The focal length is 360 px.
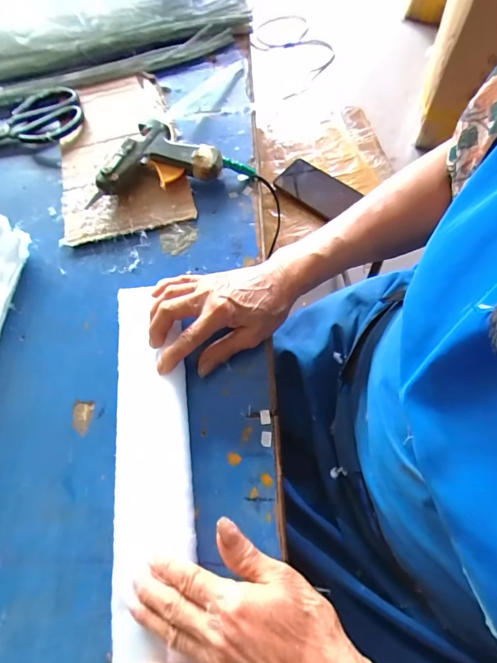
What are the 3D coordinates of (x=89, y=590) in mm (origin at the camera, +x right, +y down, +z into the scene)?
(-123, 201, 281)

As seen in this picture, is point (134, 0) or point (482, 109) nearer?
point (482, 109)

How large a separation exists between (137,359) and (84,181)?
0.802 ft

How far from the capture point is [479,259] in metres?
0.184

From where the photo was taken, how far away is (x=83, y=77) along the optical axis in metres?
0.496

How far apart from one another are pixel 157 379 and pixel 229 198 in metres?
0.226

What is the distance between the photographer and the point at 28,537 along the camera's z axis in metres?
0.298

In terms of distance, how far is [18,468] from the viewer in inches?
12.56

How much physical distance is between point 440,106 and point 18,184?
1.201 m

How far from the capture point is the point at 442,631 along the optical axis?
0.952 feet

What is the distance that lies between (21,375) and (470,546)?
376 millimetres

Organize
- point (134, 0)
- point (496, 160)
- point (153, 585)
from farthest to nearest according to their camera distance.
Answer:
point (134, 0)
point (153, 585)
point (496, 160)

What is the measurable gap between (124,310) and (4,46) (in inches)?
18.14

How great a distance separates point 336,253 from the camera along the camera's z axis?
327mm

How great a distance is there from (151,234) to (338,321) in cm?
22.8

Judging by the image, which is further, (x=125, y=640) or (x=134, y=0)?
(x=134, y=0)

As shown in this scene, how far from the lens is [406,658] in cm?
30.6

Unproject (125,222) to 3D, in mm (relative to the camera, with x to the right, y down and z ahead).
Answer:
(-138, -123, 407)

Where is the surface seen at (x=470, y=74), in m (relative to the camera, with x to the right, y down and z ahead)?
(0.614, -0.709, 1.000)

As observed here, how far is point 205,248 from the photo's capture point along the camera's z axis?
0.393 metres

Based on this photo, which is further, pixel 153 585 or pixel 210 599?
pixel 153 585

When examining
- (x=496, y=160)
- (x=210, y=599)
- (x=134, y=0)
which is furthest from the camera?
(x=134, y=0)

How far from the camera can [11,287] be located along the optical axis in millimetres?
375
